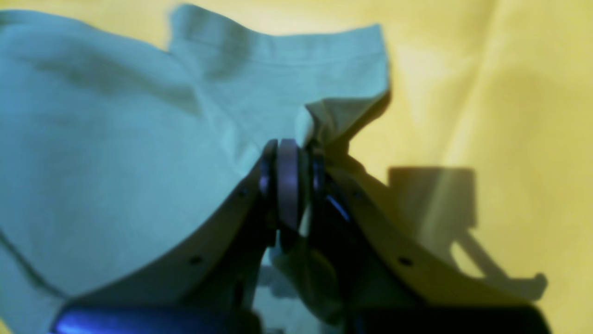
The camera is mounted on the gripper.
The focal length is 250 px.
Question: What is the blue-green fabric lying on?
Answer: A yellow surface

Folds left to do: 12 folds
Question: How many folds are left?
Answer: There are 12 folds left to do.

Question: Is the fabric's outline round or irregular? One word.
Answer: Irregular

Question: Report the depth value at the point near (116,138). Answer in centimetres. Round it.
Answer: 16cm, roughly.

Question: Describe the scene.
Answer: A dark gripper reaches in from the bottom of the view and meets a crumpled blue-green cloth. The cloth lies over a plain yellow surface, with shadows falling to the right. The picture is somewhat blurry.

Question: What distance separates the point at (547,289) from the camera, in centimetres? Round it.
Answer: Around 14cm.

